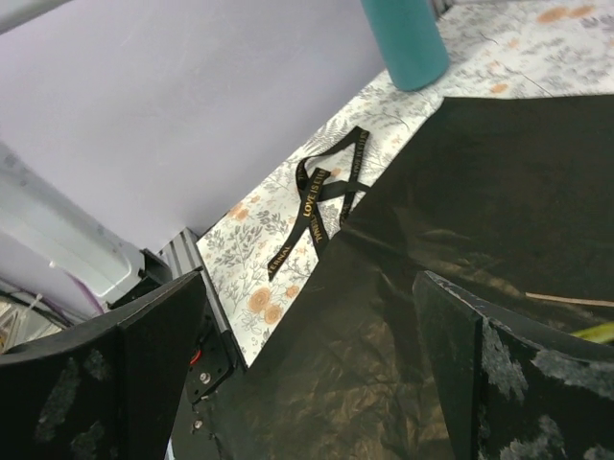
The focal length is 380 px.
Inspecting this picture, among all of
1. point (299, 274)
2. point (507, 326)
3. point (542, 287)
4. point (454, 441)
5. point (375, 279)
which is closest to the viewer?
point (507, 326)

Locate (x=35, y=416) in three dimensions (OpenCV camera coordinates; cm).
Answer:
(-4.5, 3.0, 6.1)

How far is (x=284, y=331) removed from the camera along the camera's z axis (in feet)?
1.50

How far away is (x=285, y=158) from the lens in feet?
2.68

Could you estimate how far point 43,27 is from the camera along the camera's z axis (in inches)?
21.81

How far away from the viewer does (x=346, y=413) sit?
35.8 cm

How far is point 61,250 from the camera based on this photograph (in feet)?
1.29

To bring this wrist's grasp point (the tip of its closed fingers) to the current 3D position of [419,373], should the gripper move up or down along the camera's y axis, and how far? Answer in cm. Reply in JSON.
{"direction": "down", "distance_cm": 10.9}

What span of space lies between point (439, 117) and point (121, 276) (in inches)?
18.73

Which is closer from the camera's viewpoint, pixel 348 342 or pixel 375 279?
pixel 348 342

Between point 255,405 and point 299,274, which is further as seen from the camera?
point 299,274

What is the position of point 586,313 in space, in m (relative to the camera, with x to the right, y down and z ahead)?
(0.223, 0.064, 0.300)

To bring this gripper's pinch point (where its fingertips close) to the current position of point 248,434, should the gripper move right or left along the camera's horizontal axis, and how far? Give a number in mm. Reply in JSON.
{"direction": "left", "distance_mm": 65}

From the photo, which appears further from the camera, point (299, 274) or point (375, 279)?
point (299, 274)

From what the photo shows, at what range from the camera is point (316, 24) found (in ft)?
2.36

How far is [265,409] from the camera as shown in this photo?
1.337ft

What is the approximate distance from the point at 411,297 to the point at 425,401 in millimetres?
105

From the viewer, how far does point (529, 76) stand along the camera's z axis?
0.51 meters

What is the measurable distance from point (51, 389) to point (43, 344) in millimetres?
20

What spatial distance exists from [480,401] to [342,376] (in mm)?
307

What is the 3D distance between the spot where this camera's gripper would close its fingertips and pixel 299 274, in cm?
37.0

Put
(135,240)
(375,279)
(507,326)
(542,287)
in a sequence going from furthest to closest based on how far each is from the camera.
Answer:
(135,240) > (375,279) > (542,287) > (507,326)

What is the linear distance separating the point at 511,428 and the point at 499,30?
2.321 feet

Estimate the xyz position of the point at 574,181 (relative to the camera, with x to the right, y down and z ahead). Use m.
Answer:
(0.266, -0.053, 0.375)

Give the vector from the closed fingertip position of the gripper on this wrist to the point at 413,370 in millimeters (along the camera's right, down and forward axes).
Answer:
(98, 107, 199)

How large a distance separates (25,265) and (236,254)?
415mm

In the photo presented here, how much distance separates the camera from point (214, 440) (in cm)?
42.1
